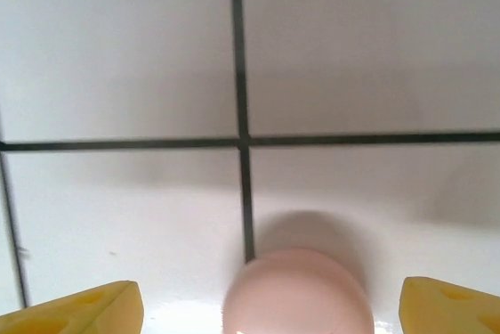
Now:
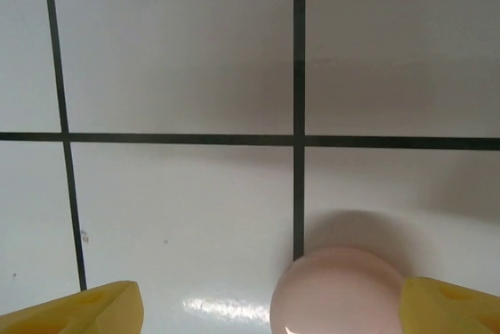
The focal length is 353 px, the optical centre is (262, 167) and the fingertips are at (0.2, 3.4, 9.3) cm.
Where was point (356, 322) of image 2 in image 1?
[308, 323]
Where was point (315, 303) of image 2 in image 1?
[267, 306]
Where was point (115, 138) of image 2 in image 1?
[52, 147]
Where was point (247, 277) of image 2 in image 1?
[198, 284]
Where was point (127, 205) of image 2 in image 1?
[70, 217]
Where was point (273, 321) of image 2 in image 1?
[225, 327]
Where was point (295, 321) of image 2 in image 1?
[247, 325]
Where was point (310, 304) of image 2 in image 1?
[262, 307]
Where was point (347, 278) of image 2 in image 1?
[298, 279]
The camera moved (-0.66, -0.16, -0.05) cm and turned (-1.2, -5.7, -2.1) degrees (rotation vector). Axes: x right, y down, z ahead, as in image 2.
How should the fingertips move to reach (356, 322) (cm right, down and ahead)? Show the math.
In image 1: (308, 323)
Lens distortion: small
With the camera's turn undone = (308, 323) rotated by (1.2, 5.7, 2.1) degrees = (338, 319)
Parallax in x = 338 - 356 = -18 px
Pixels from centre = 338 - 262 = 76 px
Depth = (focal length * move right - pixels from centre * move ahead) / parallax = (353 * (-0.66) - 76 * (-0.05)) / (-18) = (-232.98 - (-3.8)) / (-18) = -229.18 / (-18) = 12.7 cm
Right of the camera = (x - centre x) * depth / focal length = (356 - 262) * 12.7 / 353 = 3.4 cm
Down from the camera = (y - centre y) * depth / focal length = (322 - 167) * 12.7 / 353 = 5.6 cm
Offset = (right, down, depth) - fingertips = (3.4, 5.6, 12.7) - (0.2, 3.4, 9.3) = (3.2, 2.2, 3.4) cm
Between the fingers? no
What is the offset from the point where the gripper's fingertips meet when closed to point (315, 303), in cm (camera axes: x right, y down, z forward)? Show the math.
In image 1: (267, 306)
Lens distortion: small
With the camera's turn undone = (267, 306) rotated by (1.2, 5.7, 2.1) degrees = (297, 299)
Parallax in x = 297 - 315 = -18 px
Pixels from centre = 297 - 262 = 35 px
Depth = (focal length * move right - pixels from centre * move ahead) / parallax = (353 * (-0.66) - 35 * (-0.05)) / (-18) = (-232.98 - (-1.75)) / (-18) = -231.23 / (-18) = 12.8 cm
Right of the camera = (x - centre x) * depth / focal length = (315 - 262) * 12.8 / 353 = 1.9 cm
Down from the camera = (y - centre y) * depth / focal length = (303 - 167) * 12.8 / 353 = 4.9 cm
Offset = (right, down, depth) - fingertips = (1.9, 4.9, 12.8) - (0.2, 3.4, 9.3) = (1.7, 1.5, 3.5) cm
Between the fingers? no
